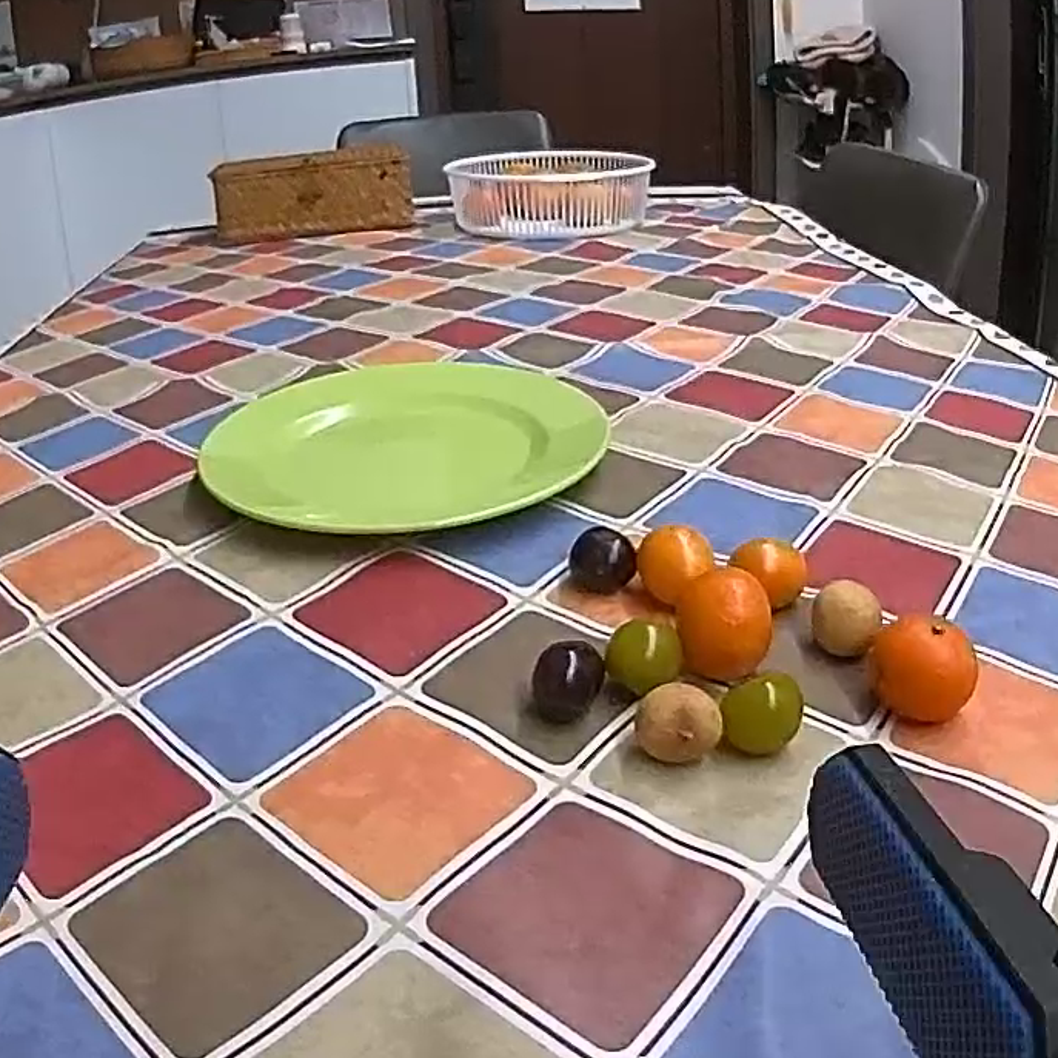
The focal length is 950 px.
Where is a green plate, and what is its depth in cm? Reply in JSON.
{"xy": [425, 445], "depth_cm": 52.9}
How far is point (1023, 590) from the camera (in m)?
0.356
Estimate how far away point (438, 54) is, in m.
2.358
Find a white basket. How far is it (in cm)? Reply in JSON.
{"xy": [510, 196], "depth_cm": 105.7}
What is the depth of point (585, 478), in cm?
48.7
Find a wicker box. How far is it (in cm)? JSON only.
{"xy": [314, 188], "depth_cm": 115.4}
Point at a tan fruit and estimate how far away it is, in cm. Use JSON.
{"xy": [681, 716], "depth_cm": 28.3}
